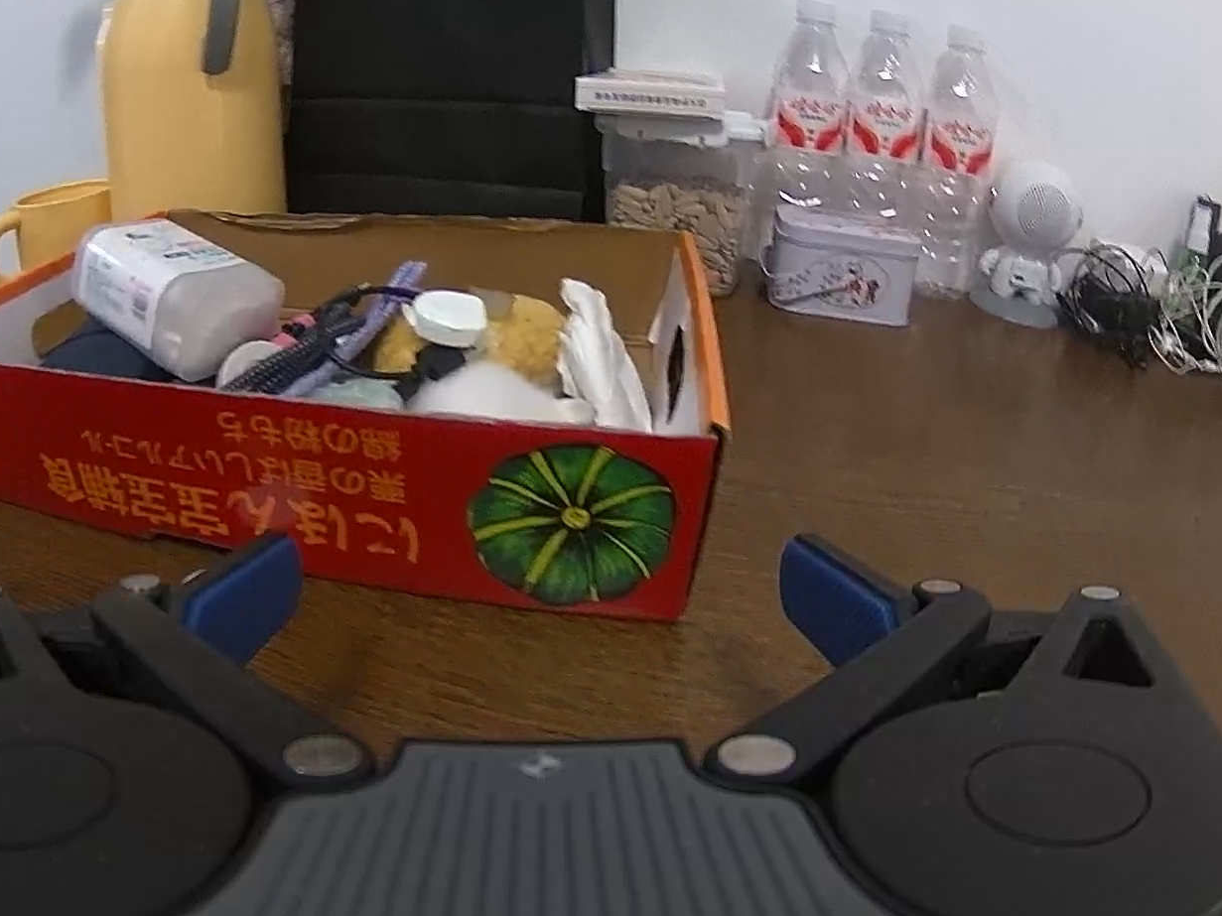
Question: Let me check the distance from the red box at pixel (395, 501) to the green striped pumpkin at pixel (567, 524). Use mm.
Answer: About 51 mm.

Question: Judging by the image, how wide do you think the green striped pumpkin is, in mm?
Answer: About 59 mm.

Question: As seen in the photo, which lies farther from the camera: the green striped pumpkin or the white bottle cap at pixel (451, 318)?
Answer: The white bottle cap.

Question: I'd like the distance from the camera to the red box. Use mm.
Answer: About 212 mm.

